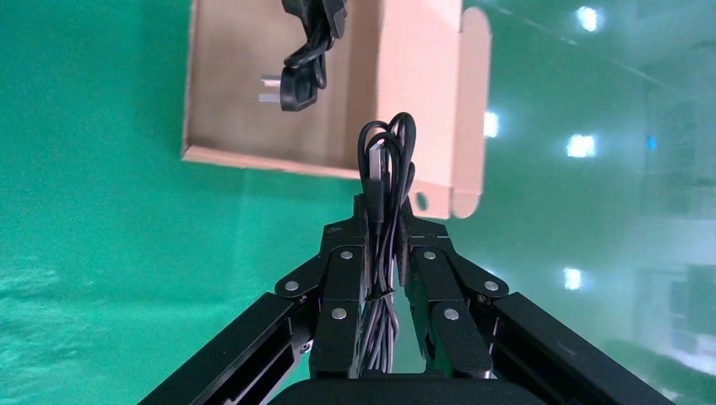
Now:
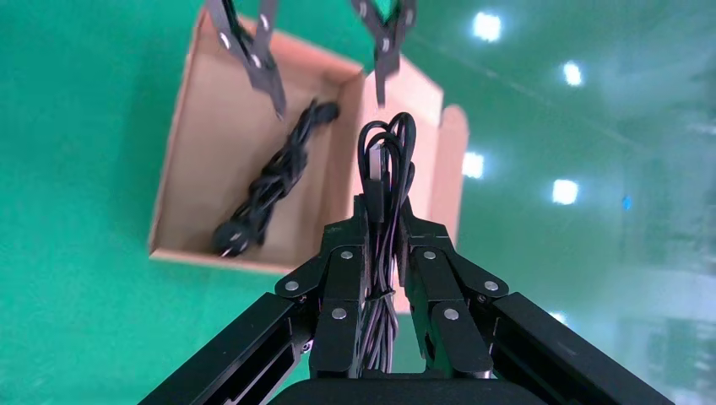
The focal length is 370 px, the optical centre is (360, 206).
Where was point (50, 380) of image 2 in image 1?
[96, 283]
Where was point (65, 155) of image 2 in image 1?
[81, 56]
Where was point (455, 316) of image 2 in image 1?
on the gripper
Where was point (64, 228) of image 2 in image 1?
[90, 131]
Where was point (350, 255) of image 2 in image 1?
on the gripper
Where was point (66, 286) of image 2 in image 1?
[99, 191]
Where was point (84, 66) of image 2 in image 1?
out of view
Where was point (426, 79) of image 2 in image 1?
out of view
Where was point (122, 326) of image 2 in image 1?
[157, 233]
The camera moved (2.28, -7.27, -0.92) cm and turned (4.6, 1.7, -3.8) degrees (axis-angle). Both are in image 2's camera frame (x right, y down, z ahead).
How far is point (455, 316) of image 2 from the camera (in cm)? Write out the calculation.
Match in image 1: it moves with the camera, so can't triangulate
Depth ≈ 8.7 cm
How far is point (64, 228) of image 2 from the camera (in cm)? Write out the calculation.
Match in image 1: (90, 131)
Lens distortion: small
With the camera's turn undone = (90, 131) rotated by (-4.6, -1.7, 3.8) degrees = (82, 142)
Parallax in y = 142 − 228 = -86 px
Pixels from centre = 142 − 206 = -64 px
Depth = (focal length × move down − pixels from centre × move ahead) / parallax = (370 × (-7.27) − (-64) × (-0.92)) / (-86) = (-2689.9 − 58.88) / (-86) = -2748.78 / (-86) = 32.0 cm
